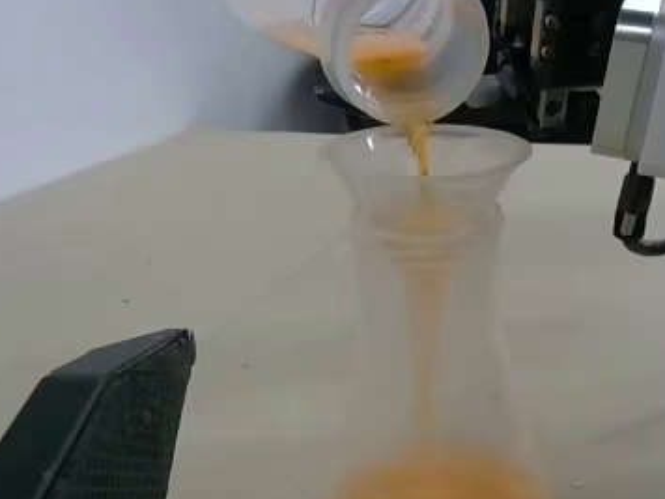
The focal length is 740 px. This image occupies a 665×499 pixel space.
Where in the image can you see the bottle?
(439, 404)

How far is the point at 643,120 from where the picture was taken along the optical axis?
0.642 feet

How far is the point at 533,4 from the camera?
235mm

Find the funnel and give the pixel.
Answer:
(424,159)

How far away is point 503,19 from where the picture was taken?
0.791ft

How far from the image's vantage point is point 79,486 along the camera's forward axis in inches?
2.62

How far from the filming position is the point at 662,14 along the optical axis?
0.19 m
